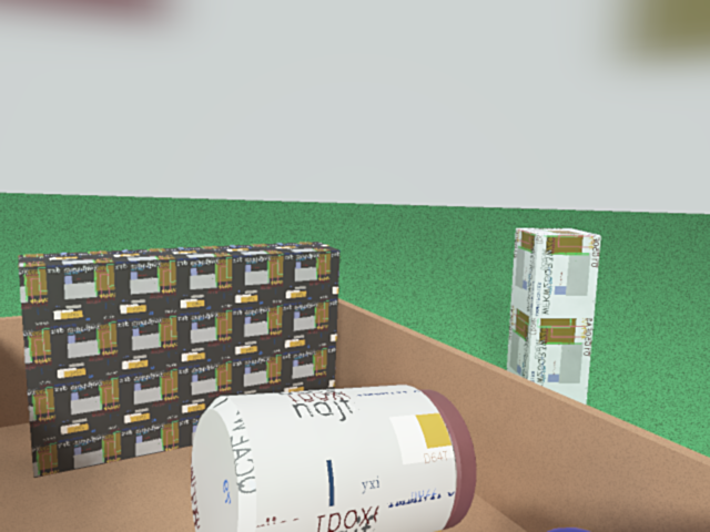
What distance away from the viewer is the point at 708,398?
0.767 m

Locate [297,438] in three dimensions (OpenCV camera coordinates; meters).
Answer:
(-0.027, 0.083, 0.287)

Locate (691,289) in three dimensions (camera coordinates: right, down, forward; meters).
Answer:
(0.845, 0.060, 1.496)

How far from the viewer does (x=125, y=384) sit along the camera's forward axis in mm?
556

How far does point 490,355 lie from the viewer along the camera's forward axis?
928mm

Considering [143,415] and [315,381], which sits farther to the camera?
[315,381]

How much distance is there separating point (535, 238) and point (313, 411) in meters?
0.425

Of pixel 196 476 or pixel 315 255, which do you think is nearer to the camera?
pixel 196 476

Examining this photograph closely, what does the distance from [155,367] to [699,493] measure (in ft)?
1.472

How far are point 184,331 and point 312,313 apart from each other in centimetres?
13.5

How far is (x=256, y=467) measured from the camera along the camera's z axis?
0.269 m

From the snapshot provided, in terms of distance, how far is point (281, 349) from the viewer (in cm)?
62.8

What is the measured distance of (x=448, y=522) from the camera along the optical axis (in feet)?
1.103

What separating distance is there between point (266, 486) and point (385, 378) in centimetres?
38.4

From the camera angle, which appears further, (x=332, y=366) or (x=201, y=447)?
(x=332, y=366)

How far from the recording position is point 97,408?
0.548 m

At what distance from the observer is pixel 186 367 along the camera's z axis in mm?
581
